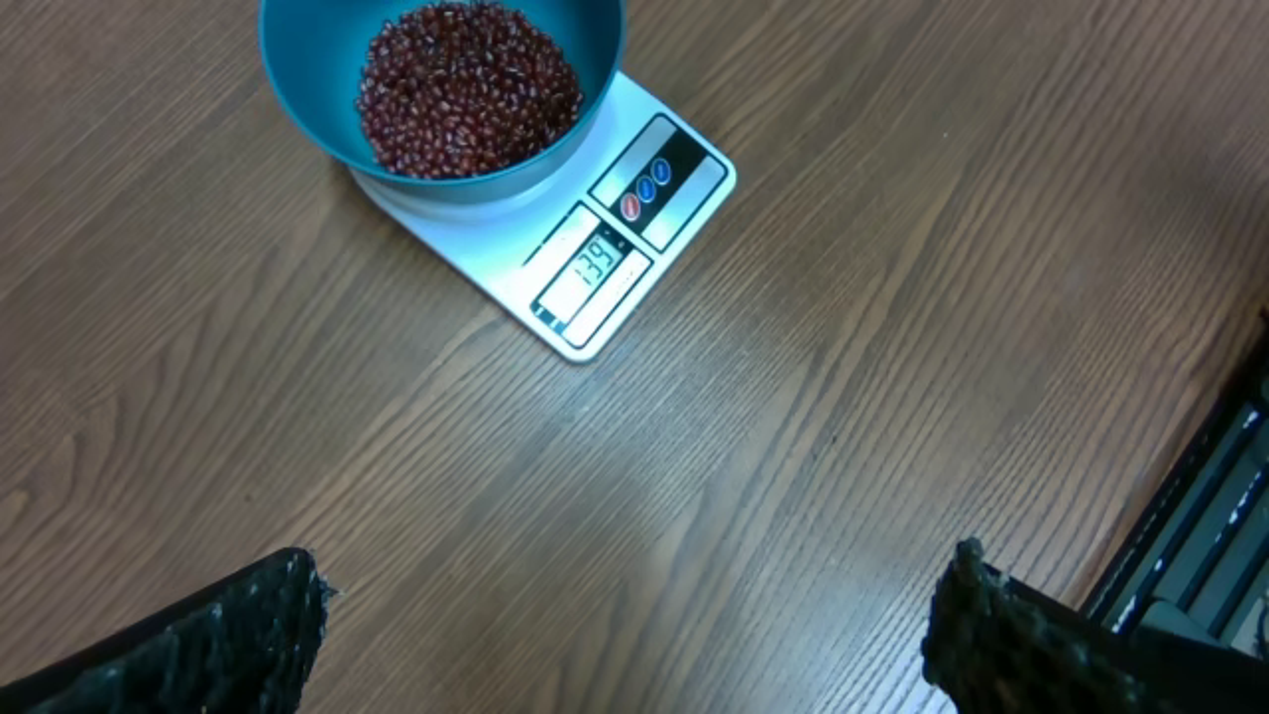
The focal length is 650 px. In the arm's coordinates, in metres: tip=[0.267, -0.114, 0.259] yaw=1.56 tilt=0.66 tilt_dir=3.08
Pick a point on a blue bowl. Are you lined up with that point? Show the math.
Blue bowl: at (320, 32)
Where the gripper would land if it went straight down: (617, 516)
Offset right in the image: about -0.153 m
Offset up in the image: about 0.235 m
Image right, in the arm's axes = (cos(yaw), sin(yaw)) = (cos(1.56), sin(1.56)) = (0.011, 1.000)
Image up, in the arm's axes = (-sin(yaw), cos(yaw)) = (-1.000, 0.011)
Move = offset right * image right + offset up * image up = -0.153 * (0.011, 1.000) + 0.235 * (-1.000, 0.011) = (-0.237, -0.150) m
New position = tip + move = (0.267, -0.114) + (-0.237, -0.150) = (0.030, -0.264) m
Length of the move = sqrt((-0.237)^2 + (-0.150)^2) = 0.280 m
Lined up (within 0.02 m)? 0.280 >= 0.02, so no
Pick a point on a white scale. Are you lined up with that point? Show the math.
White scale: at (570, 246)
Where the gripper would land if it went straight down: (617, 516)
Offset right in the image: about -0.029 m
Offset up in the image: about 0.148 m
Image right, in the arm's axes = (cos(yaw), sin(yaw)) = (cos(1.56), sin(1.56)) = (0.011, 1.000)
Image up, in the arm's axes = (-sin(yaw), cos(yaw)) = (-1.000, 0.011)
Move = offset right * image right + offset up * image up = -0.029 * (0.011, 1.000) + 0.148 * (-1.000, 0.011) = (-0.148, -0.027) m
New position = tip + move = (0.267, -0.114) + (-0.148, -0.027) = (0.119, -0.141) m
Length of the move = sqrt((-0.148)^2 + (-0.027)^2) = 0.150 m
Lined up (within 0.02 m)? 0.150 >= 0.02, so no
